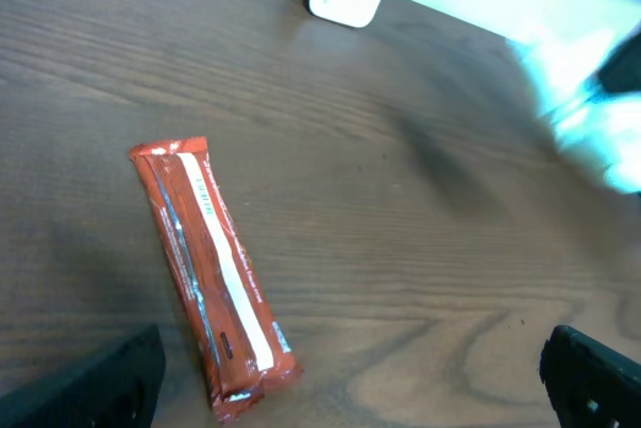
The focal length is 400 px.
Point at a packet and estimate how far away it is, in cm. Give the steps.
Location: (251, 366)
Edges: (176, 285), (250, 261)
Span in pixels = sqrt((250 - 176)**2 + (285 - 261)**2) = 78 px
Real span ~ 4.3 cm
Depth = focal length * real span / span in pixels = 400 * 4.3 / 78 = 22.1 cm
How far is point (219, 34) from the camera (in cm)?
37.4
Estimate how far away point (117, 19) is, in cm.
32.6
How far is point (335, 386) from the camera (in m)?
0.242
